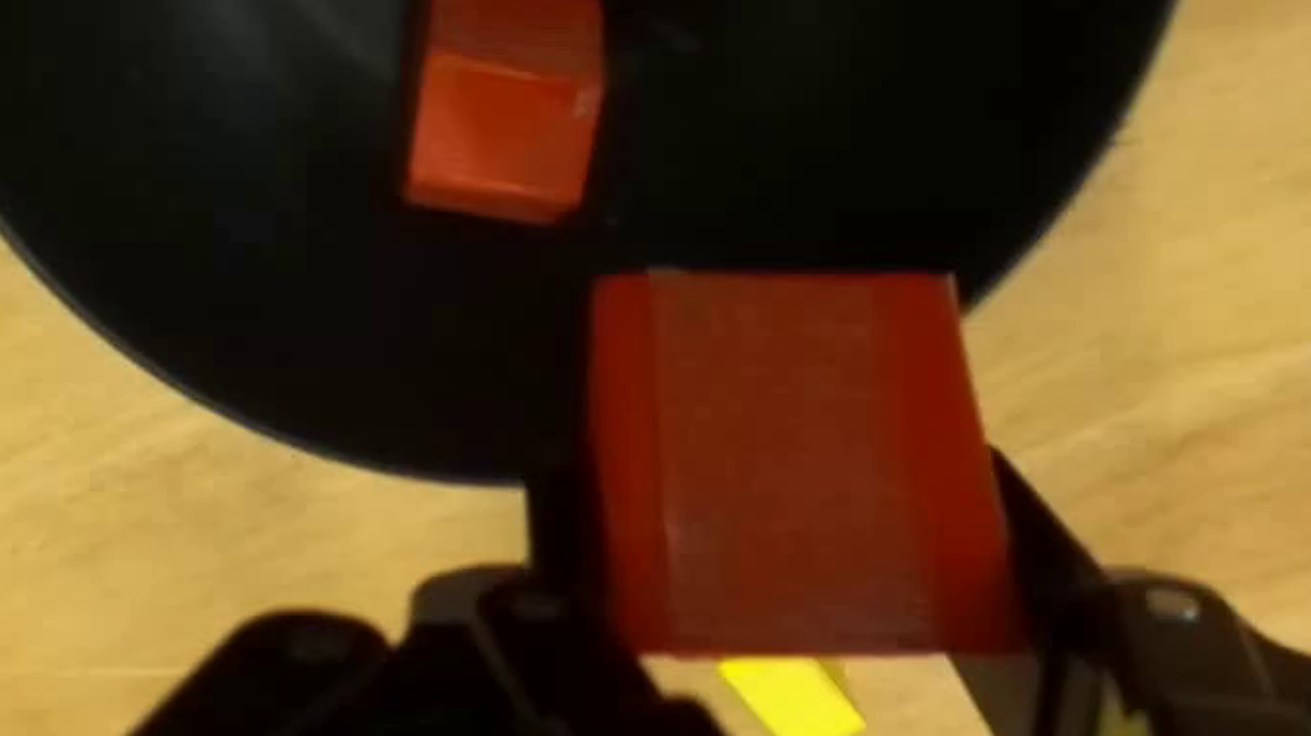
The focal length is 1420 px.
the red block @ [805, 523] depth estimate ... 0.14 m
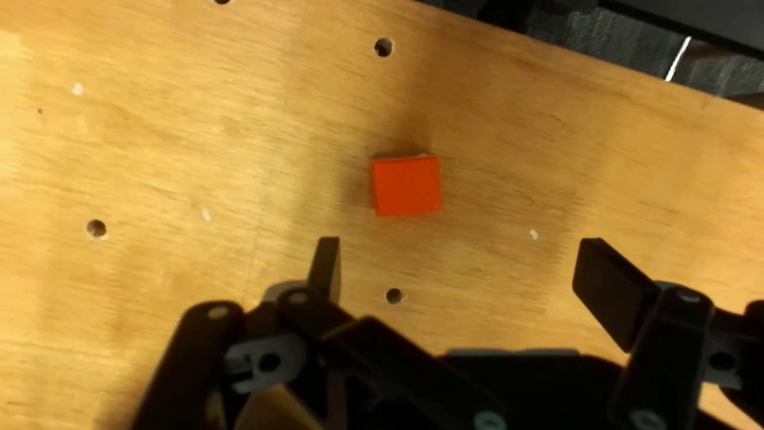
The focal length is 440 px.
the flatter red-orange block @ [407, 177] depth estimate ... 0.21 m
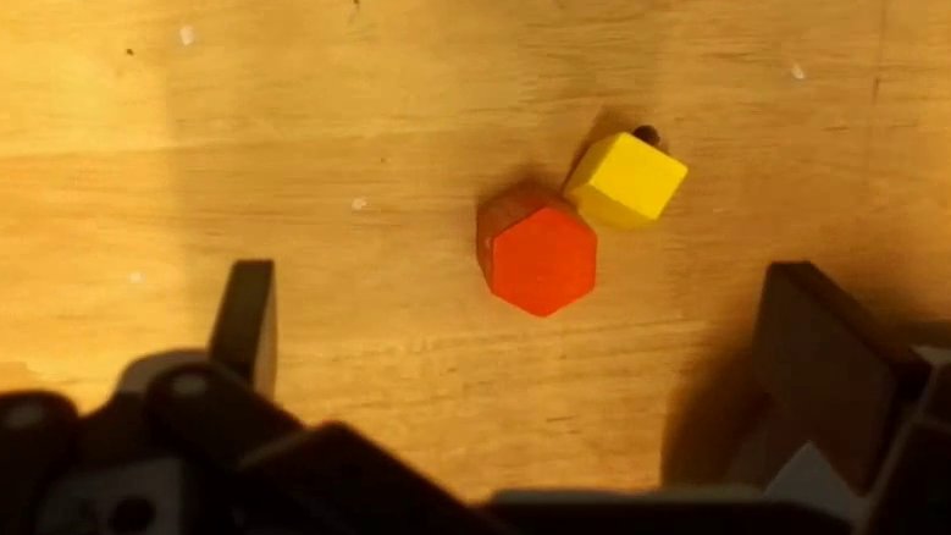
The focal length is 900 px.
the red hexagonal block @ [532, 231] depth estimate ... 0.29 m
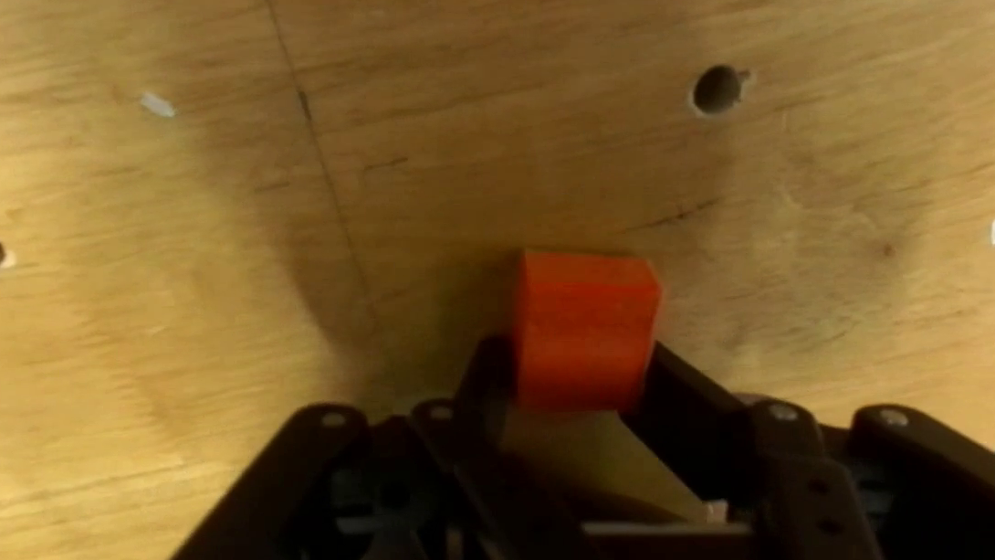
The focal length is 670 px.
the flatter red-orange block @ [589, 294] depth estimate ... 0.13 m
